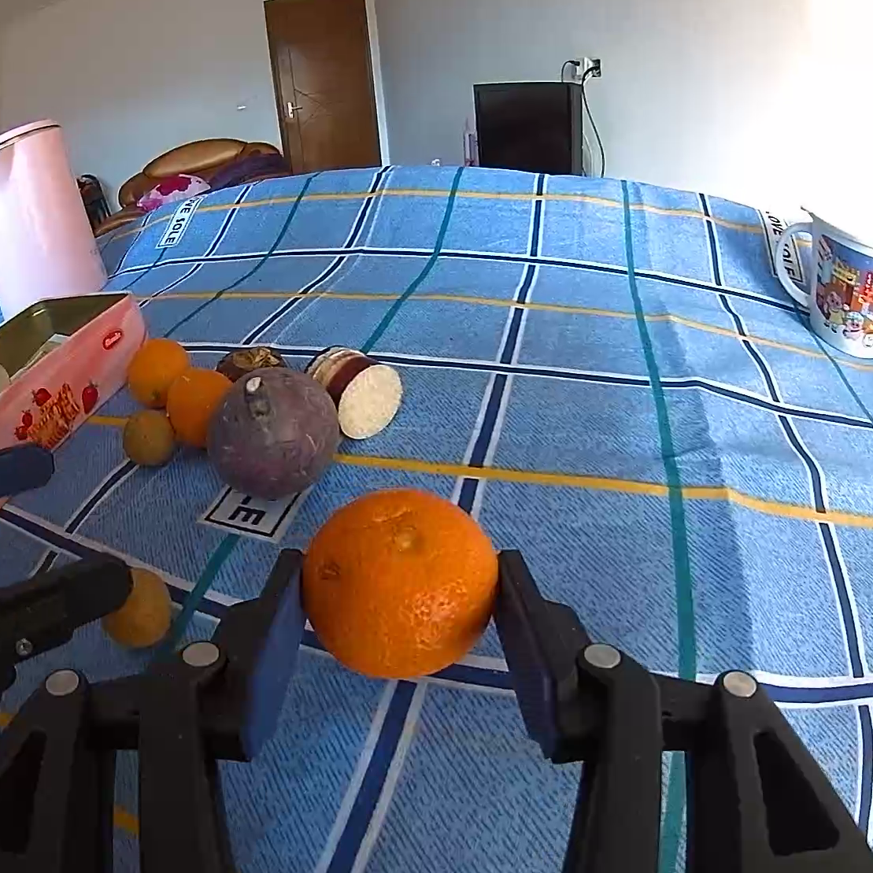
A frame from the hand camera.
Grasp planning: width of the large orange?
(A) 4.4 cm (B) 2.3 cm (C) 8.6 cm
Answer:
(A)
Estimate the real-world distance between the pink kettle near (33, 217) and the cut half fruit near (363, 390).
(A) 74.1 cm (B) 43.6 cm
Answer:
(B)
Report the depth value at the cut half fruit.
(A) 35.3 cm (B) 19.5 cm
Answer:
(B)
